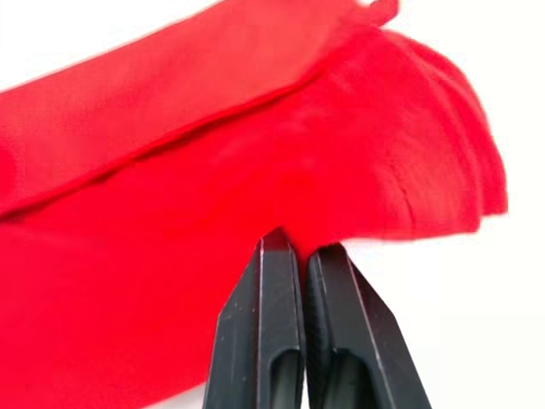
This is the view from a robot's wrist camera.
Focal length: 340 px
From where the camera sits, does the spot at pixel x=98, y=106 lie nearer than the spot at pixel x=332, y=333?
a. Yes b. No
b
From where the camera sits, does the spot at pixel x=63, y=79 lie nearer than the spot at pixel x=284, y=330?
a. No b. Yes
a
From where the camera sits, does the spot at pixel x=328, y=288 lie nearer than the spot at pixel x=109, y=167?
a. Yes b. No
a
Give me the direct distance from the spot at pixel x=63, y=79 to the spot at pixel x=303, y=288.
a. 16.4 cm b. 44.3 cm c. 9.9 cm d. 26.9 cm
a
